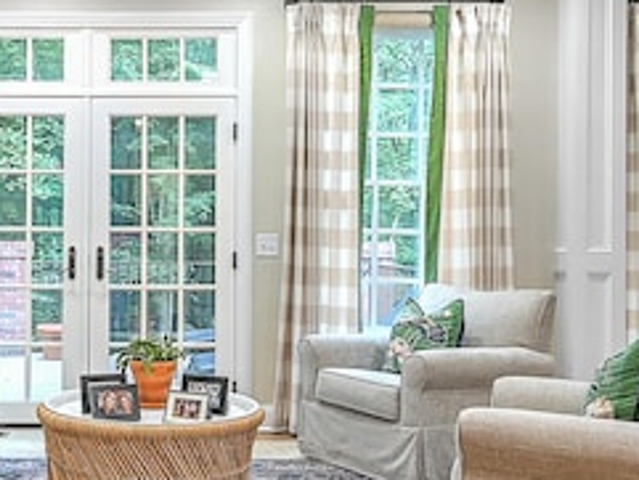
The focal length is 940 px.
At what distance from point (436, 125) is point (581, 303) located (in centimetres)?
127

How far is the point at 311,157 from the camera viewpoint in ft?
17.9

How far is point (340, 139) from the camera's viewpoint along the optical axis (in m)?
5.50

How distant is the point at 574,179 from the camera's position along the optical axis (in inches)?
220

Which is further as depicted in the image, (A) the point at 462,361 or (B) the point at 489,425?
(A) the point at 462,361

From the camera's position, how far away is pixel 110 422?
127 inches

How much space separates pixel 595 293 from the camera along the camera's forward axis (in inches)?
220

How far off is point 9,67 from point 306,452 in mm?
2754

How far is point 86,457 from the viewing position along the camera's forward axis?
10.6 feet

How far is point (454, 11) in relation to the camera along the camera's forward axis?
5.66m

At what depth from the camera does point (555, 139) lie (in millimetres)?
5848

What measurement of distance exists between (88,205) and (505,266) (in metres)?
2.41

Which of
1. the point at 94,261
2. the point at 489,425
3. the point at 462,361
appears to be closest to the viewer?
the point at 489,425

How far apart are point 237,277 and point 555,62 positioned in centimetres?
224

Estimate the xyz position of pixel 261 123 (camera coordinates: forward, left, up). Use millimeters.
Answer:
(5529, 358, 684)

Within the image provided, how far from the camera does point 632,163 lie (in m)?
5.68

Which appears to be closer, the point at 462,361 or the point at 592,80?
the point at 462,361

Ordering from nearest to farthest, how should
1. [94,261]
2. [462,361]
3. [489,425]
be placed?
[489,425]
[462,361]
[94,261]

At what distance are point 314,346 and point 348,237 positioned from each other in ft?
2.90

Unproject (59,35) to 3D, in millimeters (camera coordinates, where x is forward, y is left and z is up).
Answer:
(5303, 1518, 1198)

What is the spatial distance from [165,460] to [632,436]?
1503 mm

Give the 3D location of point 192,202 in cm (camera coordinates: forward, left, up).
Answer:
(546, 76, 22)

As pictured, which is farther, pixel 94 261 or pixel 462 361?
pixel 94 261
